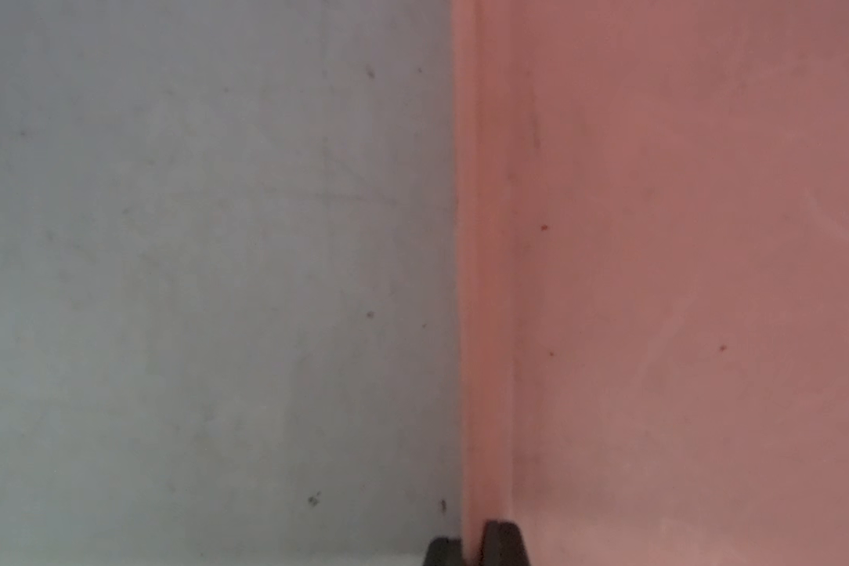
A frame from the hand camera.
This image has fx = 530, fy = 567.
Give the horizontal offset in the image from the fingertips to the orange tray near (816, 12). 5.9 cm right.
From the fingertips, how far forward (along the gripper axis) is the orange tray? ~2.5 cm.
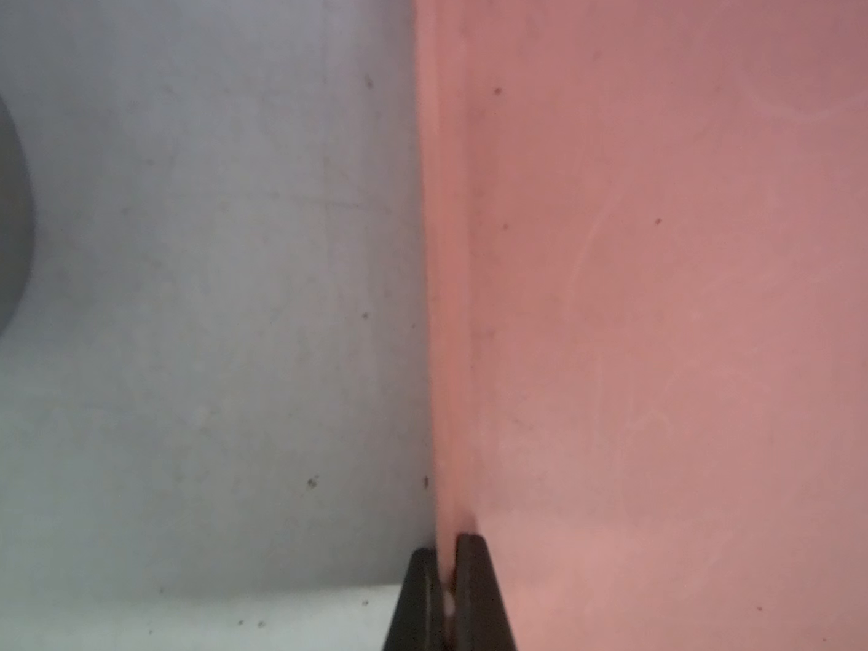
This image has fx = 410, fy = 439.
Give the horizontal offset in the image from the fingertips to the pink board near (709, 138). 5.4 cm right.
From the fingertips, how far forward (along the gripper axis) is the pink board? ~2.0 cm.
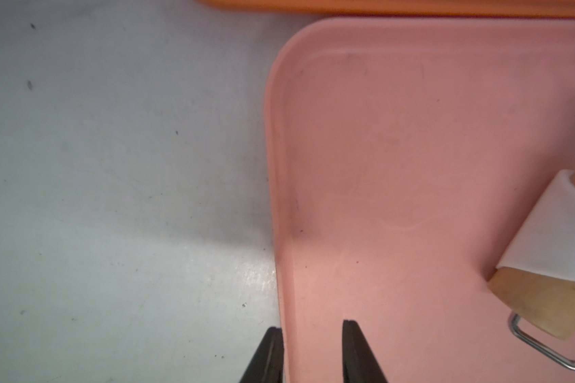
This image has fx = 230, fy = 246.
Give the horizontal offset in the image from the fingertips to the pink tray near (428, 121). 6.9 cm right.
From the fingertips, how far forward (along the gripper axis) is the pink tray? ~6.2 cm.
